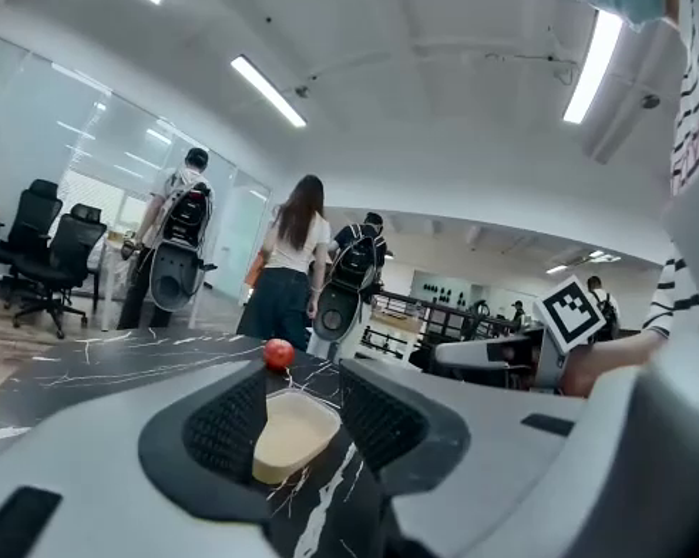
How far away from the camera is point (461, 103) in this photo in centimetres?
247.8

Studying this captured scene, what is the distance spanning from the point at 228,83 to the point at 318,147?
202.5 centimetres

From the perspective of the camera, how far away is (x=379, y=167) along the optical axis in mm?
3370

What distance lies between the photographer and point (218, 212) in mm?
2921

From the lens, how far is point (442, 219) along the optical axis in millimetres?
3134

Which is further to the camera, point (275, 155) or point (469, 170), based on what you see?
point (275, 155)

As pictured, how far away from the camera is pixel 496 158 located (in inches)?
110.85

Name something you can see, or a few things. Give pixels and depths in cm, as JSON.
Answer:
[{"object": "tray", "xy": [289, 440], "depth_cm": 29.8}]

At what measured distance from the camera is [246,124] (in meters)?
2.85

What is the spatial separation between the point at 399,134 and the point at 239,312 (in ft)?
13.62

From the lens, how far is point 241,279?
380.7 centimetres

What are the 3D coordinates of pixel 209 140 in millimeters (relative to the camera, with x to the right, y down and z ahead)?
(-2048, -2100, 2411)

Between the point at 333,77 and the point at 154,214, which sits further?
the point at 333,77

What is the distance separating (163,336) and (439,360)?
631 millimetres

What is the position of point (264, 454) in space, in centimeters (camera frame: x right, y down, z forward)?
(-10.9, 25.5, 24.9)

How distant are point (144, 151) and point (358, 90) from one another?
10.261 feet

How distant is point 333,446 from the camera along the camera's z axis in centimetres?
34.1

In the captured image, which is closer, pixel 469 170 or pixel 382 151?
pixel 469 170
